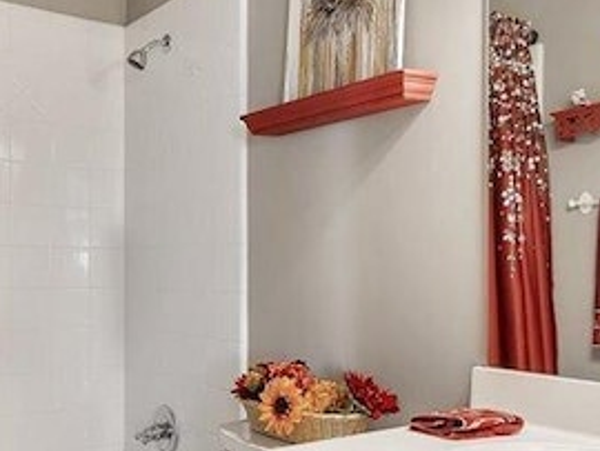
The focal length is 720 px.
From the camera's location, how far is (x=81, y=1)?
2570mm

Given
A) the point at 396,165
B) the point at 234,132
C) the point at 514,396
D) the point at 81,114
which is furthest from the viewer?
the point at 81,114

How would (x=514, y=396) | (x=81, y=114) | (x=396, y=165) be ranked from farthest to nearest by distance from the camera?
1. (x=81, y=114)
2. (x=396, y=165)
3. (x=514, y=396)

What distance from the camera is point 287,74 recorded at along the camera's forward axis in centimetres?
189

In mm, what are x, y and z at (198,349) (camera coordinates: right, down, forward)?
(-319, 390, 2200)

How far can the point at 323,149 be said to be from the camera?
1838mm

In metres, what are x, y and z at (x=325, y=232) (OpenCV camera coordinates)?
(0.06, 0.02, 1.82)

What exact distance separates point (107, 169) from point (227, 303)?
0.82 meters

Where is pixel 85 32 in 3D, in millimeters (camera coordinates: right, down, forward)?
(-774, -688, 2571)

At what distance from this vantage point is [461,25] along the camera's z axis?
154cm

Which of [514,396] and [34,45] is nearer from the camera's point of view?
[514,396]

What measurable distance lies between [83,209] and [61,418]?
0.74 metres

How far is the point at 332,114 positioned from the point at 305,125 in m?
0.14

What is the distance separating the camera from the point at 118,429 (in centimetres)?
254

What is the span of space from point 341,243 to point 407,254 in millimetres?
207

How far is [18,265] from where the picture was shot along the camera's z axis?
2361 millimetres

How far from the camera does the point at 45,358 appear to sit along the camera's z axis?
2.40 m

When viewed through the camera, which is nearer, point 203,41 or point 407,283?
point 407,283

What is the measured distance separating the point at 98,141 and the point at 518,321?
1691 mm

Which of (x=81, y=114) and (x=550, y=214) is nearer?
(x=550, y=214)

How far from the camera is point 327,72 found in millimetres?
1770

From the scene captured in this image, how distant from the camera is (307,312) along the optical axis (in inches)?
72.9

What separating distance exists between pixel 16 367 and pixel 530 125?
178 centimetres
